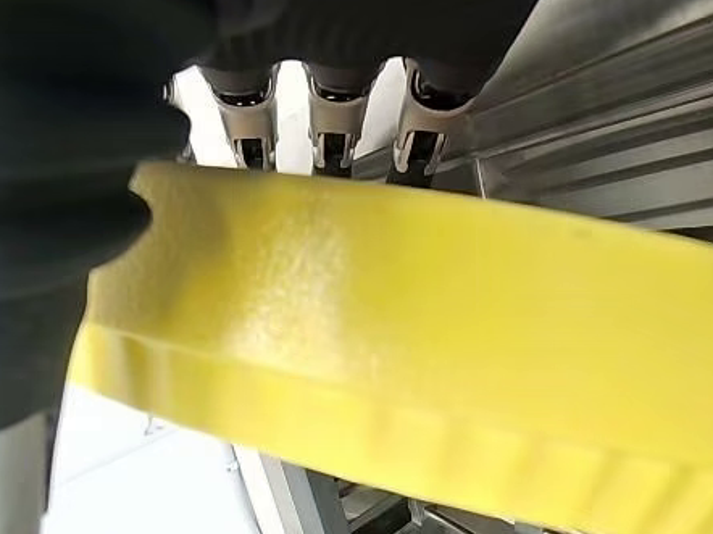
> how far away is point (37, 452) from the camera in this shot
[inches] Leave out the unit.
2.4
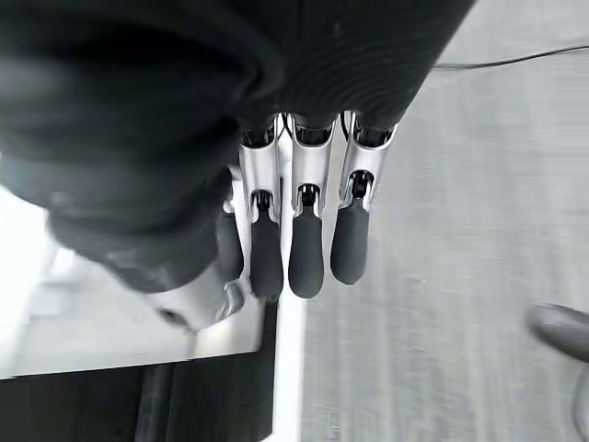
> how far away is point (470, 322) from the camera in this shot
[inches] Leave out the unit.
19.6
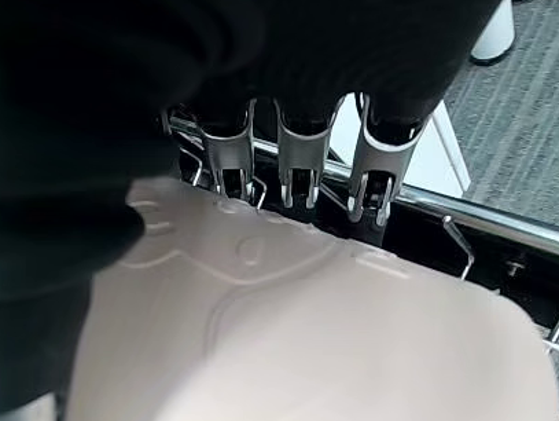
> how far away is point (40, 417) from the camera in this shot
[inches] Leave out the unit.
2.3
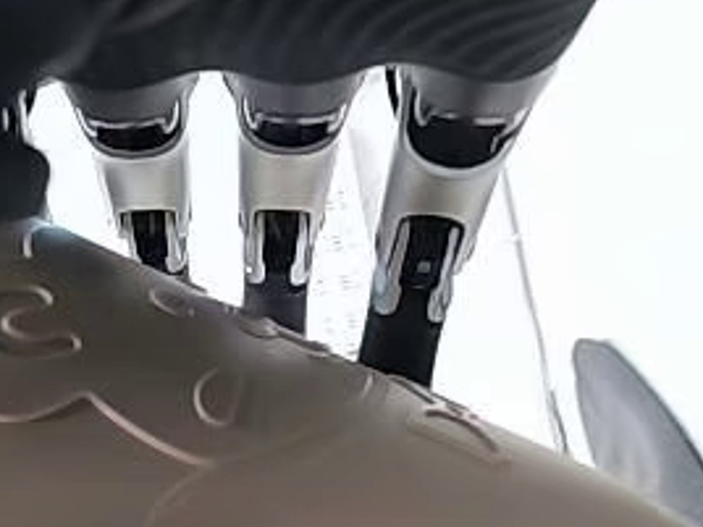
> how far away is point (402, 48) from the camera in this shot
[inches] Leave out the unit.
3.7
